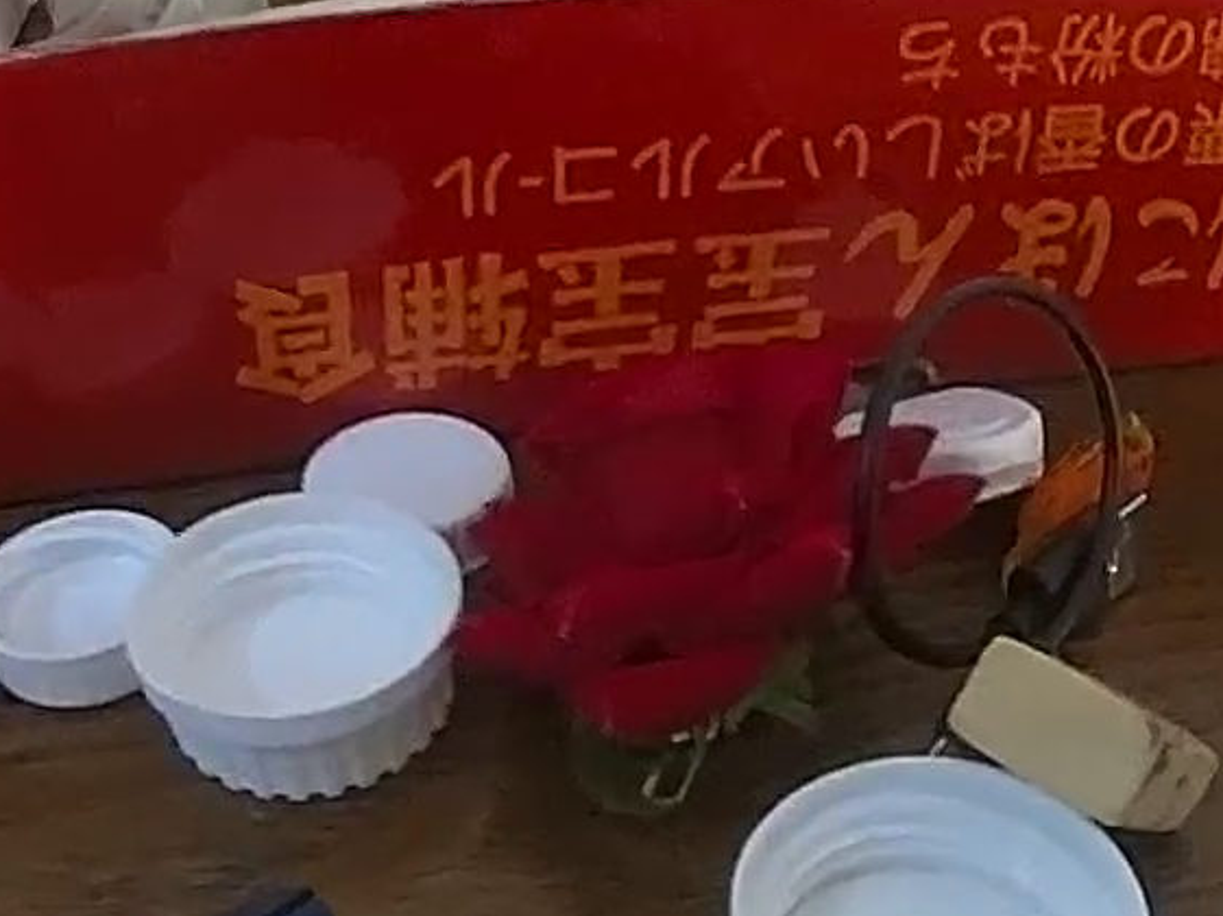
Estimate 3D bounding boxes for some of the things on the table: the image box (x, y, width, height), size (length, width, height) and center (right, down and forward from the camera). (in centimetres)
- small wooden block: [948, 639, 271, 194]; [2.8, 1.3, 2.6]; [5.0, 3.7, 16.8] cm
- white plastic bottle cap: [129, 495, 333, 305]; [3.9, 3.7, 1.8]; [-3.8, 2.5, 19.5] cm

